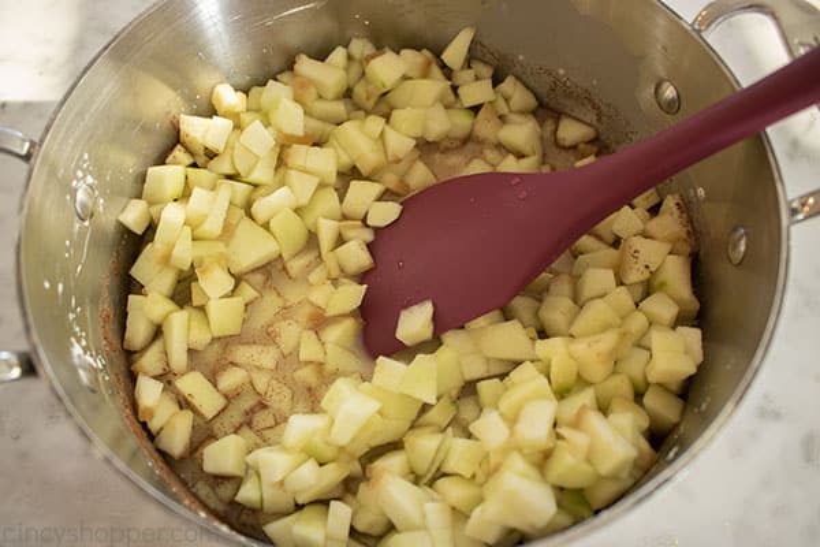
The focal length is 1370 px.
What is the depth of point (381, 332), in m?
0.439
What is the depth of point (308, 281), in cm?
45.5
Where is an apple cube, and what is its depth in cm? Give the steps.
Position in the image: (606, 445)
Endpoints: (582, 408), (625, 475)
Size in the image = √((625 − 582)² + (475 − 408)²) = 80 px
Physical size ≈ 2.2 cm
Distance = focal length × physical size / size in the image = 1370 × 2.2 / 80 = 37.7 cm
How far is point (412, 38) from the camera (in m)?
0.483
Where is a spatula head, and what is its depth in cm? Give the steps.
Position in the image: (462, 249)
Endpoints: (364, 312), (566, 186)
Size in the image = √((566 − 364)² + (312 − 186)²) = 238 px
Physical size ≈ 7.6 cm
Distance = focal length × physical size / size in the image = 1370 × 7.6 / 238 = 43.7 cm
